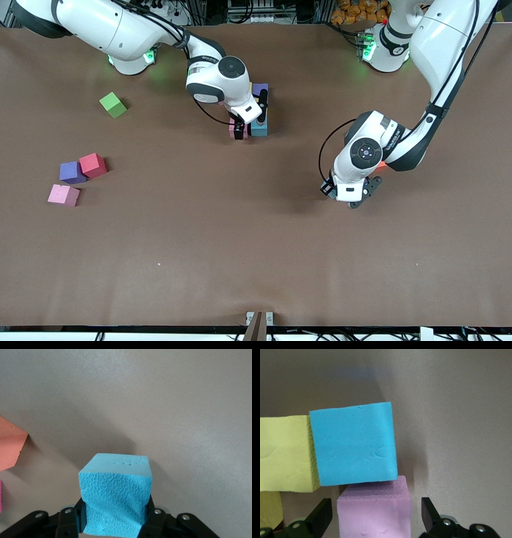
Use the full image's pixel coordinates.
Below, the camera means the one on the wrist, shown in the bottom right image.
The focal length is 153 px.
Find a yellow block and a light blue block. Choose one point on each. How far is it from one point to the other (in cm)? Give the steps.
Yellow block: at (283, 453), depth: about 11.2 cm
Light blue block: at (352, 443), depth: about 10.9 cm
Difference in the image plane: about 5.2 cm
Depth difference = 11.2 - 10.9 = 0.3 cm
Distance = sqrt(difference in the image plane^2 + depth difference^2) = sqrt(5.2^2 + 0.3^2) = 5.2 cm
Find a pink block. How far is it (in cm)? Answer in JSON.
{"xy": [374, 510], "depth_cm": 11.7}
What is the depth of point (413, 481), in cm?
17.4
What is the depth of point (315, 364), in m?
0.163
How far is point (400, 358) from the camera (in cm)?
16.0
